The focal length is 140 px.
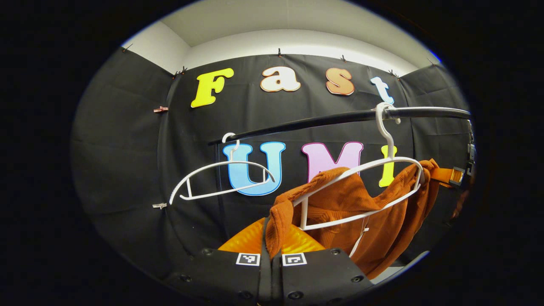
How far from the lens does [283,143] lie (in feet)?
2.210

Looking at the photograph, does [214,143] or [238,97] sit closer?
[214,143]

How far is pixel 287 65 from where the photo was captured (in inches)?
27.73

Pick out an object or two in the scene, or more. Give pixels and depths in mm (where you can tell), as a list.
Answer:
- bare hanger (221, 178)
- white hanger (361, 170)
- orange garment (374, 212)
- black rail (305, 123): 231 mm

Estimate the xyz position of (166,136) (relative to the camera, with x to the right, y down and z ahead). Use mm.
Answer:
(-702, -139, 697)

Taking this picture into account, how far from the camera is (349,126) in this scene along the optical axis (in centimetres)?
64.7

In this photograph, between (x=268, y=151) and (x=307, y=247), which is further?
(x=268, y=151)

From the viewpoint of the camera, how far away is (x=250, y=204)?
0.670 meters

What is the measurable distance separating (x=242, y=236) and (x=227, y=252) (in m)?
0.033

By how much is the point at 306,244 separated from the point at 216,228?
85.2 centimetres

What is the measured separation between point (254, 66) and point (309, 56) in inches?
15.83

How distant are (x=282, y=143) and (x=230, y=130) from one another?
0.296 metres

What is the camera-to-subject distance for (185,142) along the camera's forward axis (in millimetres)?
714

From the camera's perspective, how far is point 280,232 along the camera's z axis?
3.67 inches

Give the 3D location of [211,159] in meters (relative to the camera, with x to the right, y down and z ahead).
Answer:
(-0.344, 0.029, 0.707)

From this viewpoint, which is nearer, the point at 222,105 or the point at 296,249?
the point at 296,249

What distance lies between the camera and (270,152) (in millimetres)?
678

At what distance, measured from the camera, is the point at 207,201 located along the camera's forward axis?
0.698m
